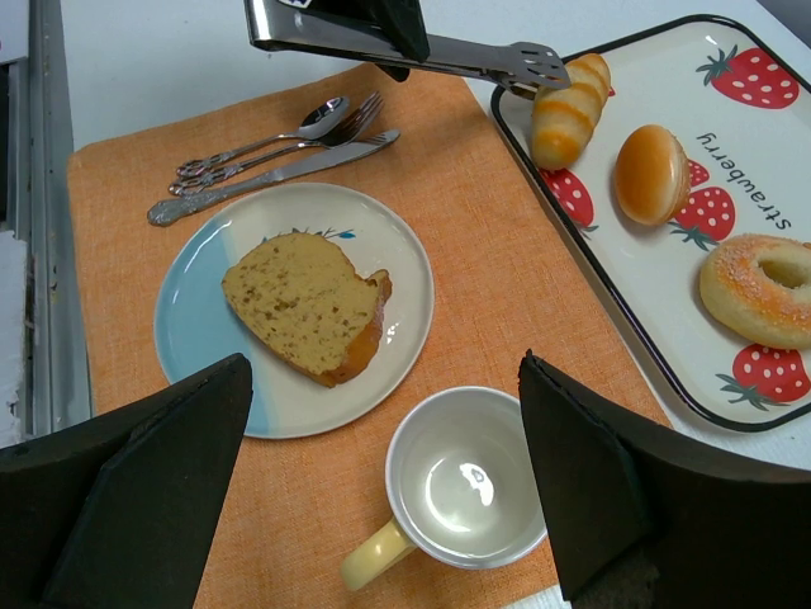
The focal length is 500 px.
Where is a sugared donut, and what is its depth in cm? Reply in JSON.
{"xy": [760, 289], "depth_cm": 33.3}
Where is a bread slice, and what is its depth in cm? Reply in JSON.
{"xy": [304, 302], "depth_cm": 34.8}
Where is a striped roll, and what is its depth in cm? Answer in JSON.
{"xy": [567, 112], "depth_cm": 39.8}
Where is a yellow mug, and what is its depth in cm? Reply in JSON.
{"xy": [469, 476], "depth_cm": 31.2}
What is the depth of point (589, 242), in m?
0.394
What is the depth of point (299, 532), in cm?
31.1
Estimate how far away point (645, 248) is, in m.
0.390
